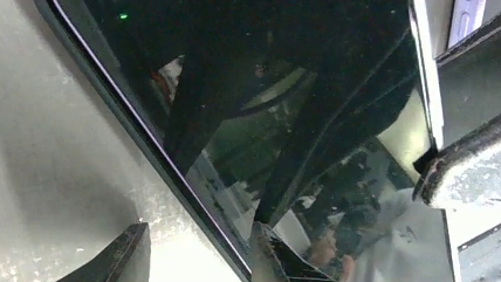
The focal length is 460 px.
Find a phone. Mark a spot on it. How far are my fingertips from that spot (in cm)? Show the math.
Where the fingertips would meet: at (198, 235), depth ≈ 14.9 cm
Phone: at (248, 29), depth ≈ 11.2 cm
Forward = object depth - fingertip depth = 11.2 - 14.9 = -3.7 cm
Right of the fingertips ≈ 1.2 cm
Down from the fingertips ≈ -5.5 cm
Total distance = sqrt(forward^2 + right^2 + down^2) = sqrt((-3.7)^2 + 1.2^2 + (-5.5)^2) = 6.7 cm
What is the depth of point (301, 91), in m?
0.123
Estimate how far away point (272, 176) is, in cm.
14.1
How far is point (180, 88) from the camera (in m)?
0.120
